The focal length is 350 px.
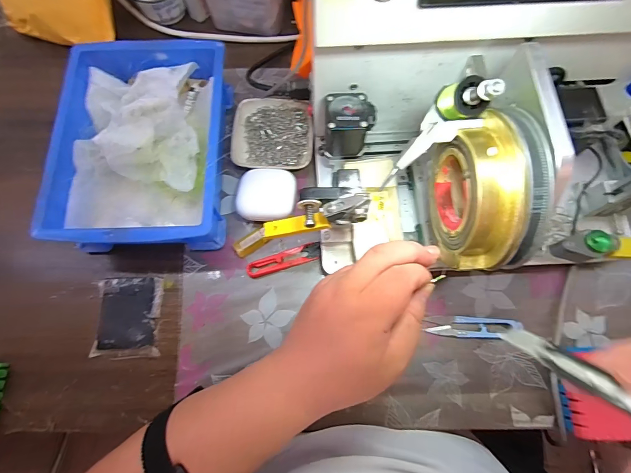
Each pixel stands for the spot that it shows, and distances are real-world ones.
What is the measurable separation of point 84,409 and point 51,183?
0.778 feet

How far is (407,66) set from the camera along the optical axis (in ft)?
1.092

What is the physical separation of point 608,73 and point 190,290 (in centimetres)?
50.4

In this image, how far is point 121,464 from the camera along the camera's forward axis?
0.263 m

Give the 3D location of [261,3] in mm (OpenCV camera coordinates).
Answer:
(-70, -301, 458)

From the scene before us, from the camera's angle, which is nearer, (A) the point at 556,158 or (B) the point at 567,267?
(A) the point at 556,158

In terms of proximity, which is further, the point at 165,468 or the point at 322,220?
the point at 322,220

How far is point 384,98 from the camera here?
0.376 meters

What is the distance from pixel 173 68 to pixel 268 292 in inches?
11.34

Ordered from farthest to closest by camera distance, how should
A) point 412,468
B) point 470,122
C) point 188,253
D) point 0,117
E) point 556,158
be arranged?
1. point 0,117
2. point 188,253
3. point 412,468
4. point 470,122
5. point 556,158

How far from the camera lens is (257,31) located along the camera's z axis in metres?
0.503

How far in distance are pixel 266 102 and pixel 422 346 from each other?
0.357m

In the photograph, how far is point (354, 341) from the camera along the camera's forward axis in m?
0.206

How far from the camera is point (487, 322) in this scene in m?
0.388

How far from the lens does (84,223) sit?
40.2cm

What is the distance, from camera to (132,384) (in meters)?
0.376

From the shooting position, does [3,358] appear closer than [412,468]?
No

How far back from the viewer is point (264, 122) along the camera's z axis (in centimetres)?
44.6

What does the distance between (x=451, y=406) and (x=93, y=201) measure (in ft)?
1.494

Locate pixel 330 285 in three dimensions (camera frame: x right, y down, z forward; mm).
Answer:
(10, 31, 226)

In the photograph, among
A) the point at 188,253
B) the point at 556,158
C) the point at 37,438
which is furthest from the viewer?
the point at 37,438

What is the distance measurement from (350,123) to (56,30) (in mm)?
444

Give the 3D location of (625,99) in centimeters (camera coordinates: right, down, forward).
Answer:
(32.7, -14.4, 37.2)
